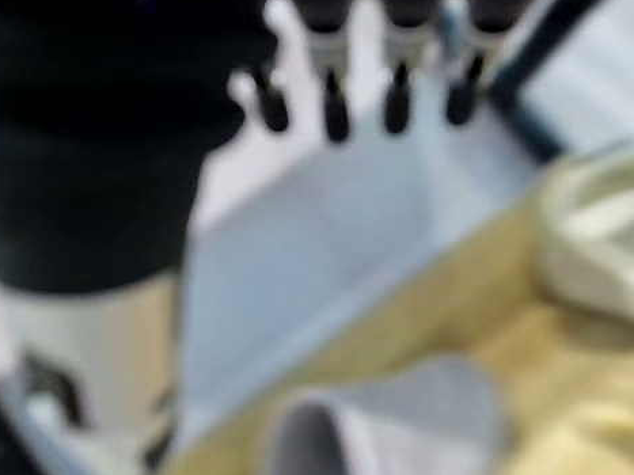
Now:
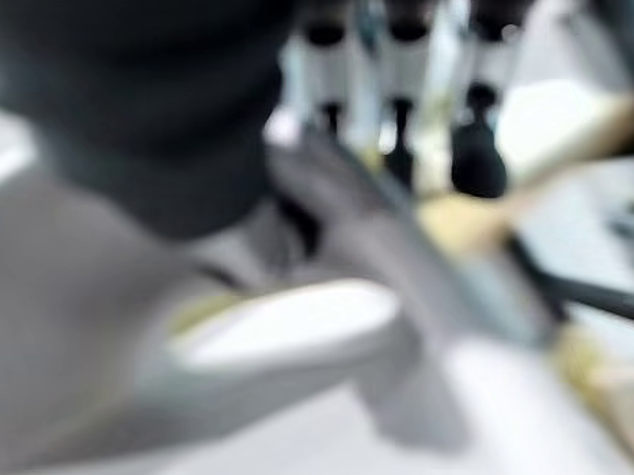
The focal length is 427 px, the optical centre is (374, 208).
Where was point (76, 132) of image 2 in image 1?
on the gripper
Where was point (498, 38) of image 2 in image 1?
on the gripper
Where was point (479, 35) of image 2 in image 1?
on the gripper
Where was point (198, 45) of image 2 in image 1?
on the gripper
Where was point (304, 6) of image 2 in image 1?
on the gripper
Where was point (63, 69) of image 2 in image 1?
on the gripper
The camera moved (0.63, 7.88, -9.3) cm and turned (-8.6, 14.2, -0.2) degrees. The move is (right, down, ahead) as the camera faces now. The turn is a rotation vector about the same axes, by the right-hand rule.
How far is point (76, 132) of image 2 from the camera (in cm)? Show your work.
In image 1: it moves with the camera, so can't triangulate
Estimated depth ≈ 6.8 cm
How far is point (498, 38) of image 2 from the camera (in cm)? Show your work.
In image 1: it moves with the camera, so can't triangulate
Estimated depth ≈ 10.4 cm
